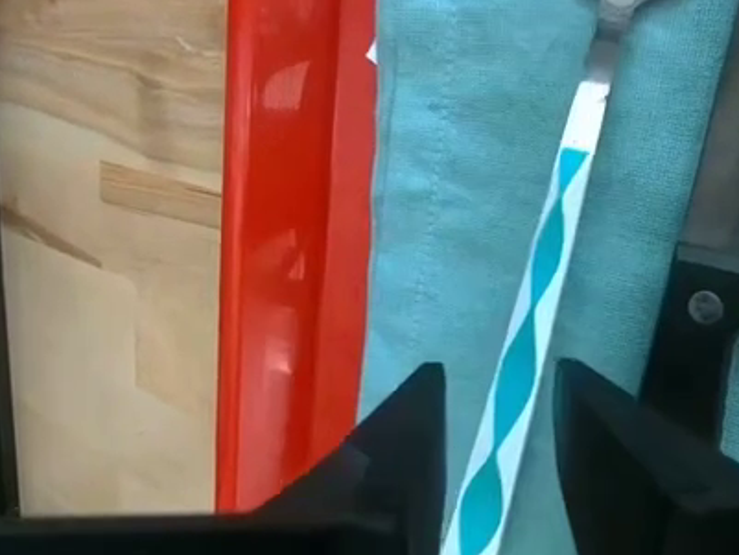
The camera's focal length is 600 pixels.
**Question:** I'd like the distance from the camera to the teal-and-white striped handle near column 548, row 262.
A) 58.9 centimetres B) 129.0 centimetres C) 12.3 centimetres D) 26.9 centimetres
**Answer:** C

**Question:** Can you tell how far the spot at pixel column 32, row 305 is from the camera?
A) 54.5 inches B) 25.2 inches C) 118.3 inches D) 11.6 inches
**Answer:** D

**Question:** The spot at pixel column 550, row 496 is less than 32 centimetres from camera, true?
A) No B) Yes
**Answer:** B

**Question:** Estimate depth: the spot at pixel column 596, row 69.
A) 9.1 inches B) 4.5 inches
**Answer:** B

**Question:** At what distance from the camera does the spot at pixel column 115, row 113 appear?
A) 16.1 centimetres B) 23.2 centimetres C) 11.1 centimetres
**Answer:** B

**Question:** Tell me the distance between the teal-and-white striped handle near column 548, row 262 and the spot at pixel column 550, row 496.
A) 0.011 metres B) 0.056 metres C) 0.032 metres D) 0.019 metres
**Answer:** B

